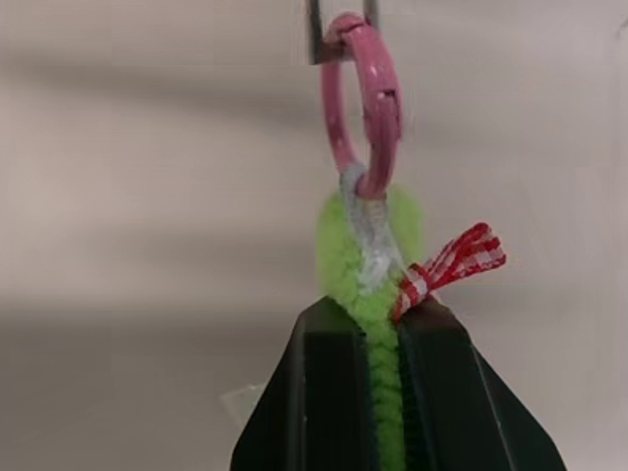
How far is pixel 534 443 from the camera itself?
6.7cm

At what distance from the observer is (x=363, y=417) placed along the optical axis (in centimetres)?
6.5

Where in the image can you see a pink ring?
(371,101)

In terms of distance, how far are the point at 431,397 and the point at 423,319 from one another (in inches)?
0.50

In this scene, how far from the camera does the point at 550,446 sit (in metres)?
0.067

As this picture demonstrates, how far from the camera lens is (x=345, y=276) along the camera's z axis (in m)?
0.084

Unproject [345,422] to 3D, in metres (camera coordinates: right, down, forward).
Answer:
(0.003, 0.019, 0.065)

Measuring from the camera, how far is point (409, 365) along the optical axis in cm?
7.2

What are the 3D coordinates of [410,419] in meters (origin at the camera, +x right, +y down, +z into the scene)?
(0.011, 0.020, 0.070)

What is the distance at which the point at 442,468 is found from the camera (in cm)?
6.2

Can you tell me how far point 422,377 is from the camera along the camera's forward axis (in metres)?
0.070

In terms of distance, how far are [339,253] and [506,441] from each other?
0.032 metres

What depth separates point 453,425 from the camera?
0.065 metres
